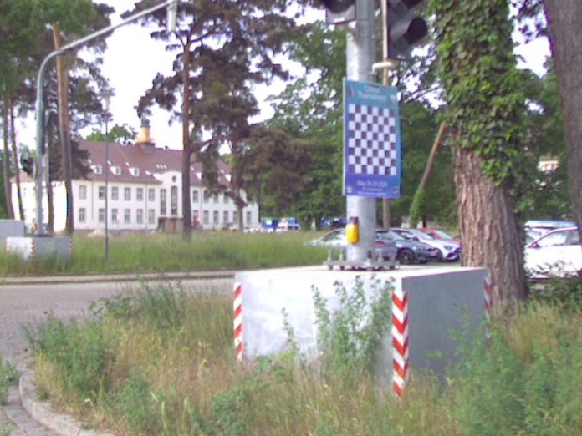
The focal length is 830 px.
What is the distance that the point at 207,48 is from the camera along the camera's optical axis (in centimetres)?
4030

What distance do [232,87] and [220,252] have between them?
12717 mm

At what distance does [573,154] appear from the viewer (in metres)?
9.61

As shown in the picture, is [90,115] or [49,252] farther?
[90,115]

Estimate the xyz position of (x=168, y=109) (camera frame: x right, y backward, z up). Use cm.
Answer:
(-645, -4306, 554)

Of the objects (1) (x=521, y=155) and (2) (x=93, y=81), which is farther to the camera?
(2) (x=93, y=81)

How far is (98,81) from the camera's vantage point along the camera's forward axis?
62.2 m

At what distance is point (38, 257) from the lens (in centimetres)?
2381

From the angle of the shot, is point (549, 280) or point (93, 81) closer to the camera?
point (549, 280)

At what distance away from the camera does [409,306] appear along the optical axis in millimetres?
5480

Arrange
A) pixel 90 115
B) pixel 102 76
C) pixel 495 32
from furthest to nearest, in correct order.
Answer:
1. pixel 90 115
2. pixel 102 76
3. pixel 495 32

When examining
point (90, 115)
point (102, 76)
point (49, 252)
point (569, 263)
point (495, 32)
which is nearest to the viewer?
point (495, 32)

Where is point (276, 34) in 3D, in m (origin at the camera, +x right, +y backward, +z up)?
(-0.72, -37.50, 8.00)

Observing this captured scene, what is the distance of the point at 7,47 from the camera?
36.7 meters

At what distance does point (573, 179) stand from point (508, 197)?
3.42ft

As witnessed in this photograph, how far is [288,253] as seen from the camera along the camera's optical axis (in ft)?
101

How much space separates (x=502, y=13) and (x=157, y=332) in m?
5.13

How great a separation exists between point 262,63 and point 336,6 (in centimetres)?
3463

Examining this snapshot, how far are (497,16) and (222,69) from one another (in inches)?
1281

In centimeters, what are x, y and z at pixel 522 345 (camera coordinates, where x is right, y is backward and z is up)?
(201, -768, -109)

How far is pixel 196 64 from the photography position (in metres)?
38.5

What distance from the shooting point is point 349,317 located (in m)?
5.80

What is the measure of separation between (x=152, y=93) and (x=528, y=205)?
33.4 metres
